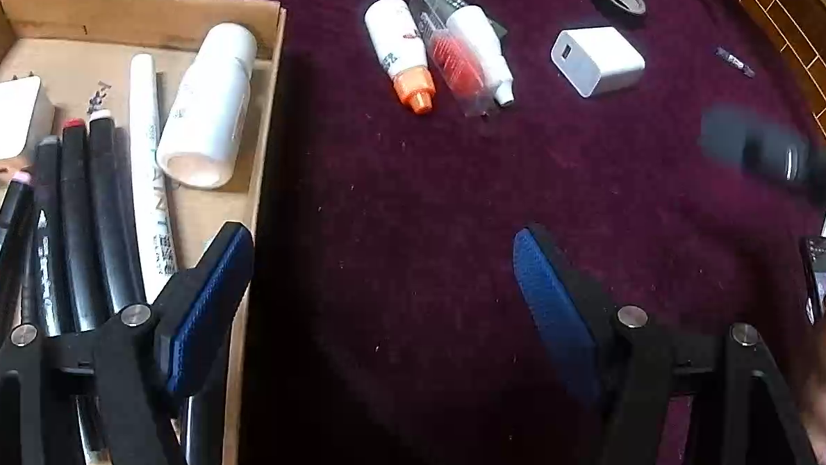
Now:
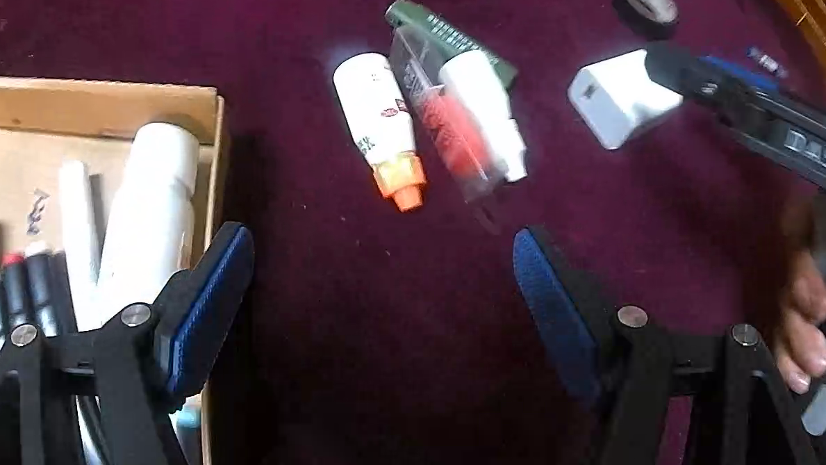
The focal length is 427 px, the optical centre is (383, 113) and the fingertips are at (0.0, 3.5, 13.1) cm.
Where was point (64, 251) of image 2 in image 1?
[127, 121]
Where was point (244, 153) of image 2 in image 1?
[290, 65]
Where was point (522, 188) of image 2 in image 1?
[511, 113]
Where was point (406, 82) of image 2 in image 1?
[420, 26]
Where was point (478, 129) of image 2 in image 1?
[477, 63]
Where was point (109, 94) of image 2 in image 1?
[187, 2]
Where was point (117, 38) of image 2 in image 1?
out of view
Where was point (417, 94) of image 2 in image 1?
[429, 36]
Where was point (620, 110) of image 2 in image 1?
[591, 61]
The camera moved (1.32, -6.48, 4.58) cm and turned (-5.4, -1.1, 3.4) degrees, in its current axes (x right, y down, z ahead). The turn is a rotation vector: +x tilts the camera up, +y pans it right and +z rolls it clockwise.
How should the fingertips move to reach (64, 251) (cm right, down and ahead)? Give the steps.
In image 1: (127, 121)
Lens distortion: too large to triangulate
Estimated depth ≈ 14.0 cm
Right of the camera ≈ -13.8 cm
Down from the camera ≈ 6.0 cm
Offset = (right, down, depth) - fingertips = (-13.8, 6.0, 14.0) - (0.0, 3.5, 13.1) = (-13.8, 2.5, 0.9) cm
Between the fingers? no
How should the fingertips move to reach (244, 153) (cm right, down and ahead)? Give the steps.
In image 1: (290, 65)
Lens distortion: small
With the camera's turn undone = (290, 65) rotated by (5.4, 1.1, -3.4) degrees = (293, 29)
Disparity in y = 29 - 153 = -124 px
Pixels from centre = 29 - 113 = -84 px
Depth = (focal length × move down - pixels from centre × move ahead) / disparity = (427 × (-6.48) - (-84) × 4.58) / (-124) = (-2766.96 - (-384.72)) / (-124) = -2382.24 / (-124) = 19.2 cm
Right of the camera ≈ -6.5 cm
Down from the camera ≈ 1.9 cm
Offset = (right, down, depth) - fingertips = (-6.5, 1.9, 19.2) - (0.0, 3.5, 13.1) = (-6.5, -1.6, 6.1) cm
Between the fingers? no
